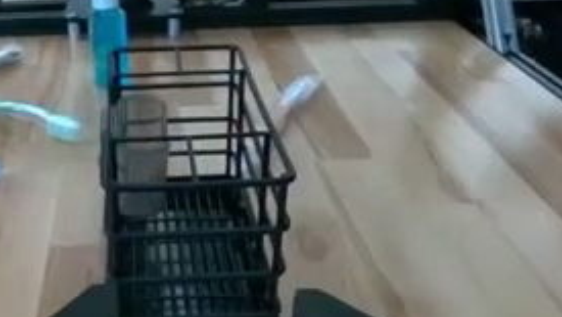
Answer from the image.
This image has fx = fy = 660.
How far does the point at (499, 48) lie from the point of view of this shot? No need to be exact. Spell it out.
seventy-one centimetres
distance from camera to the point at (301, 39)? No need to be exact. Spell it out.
seventy-two centimetres
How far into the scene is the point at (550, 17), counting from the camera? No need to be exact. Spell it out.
eighty-two centimetres
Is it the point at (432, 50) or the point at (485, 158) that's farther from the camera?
the point at (432, 50)
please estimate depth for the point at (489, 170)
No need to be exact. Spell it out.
forty-nine centimetres
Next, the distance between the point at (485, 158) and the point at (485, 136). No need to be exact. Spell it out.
four centimetres
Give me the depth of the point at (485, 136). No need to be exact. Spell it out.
fifty-four centimetres
